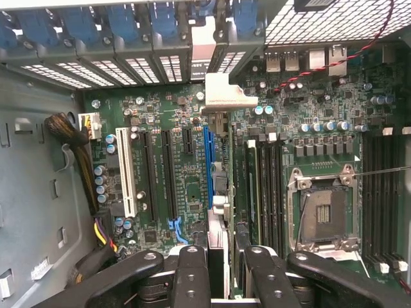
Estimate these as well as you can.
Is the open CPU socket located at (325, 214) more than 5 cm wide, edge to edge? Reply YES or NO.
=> YES
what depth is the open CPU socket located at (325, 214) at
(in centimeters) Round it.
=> 26 cm.
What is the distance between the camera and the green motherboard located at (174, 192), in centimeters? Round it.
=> Roughly 25 cm from the viewpoint.
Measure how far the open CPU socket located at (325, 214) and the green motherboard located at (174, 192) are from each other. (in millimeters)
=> It comes to 160 mm.
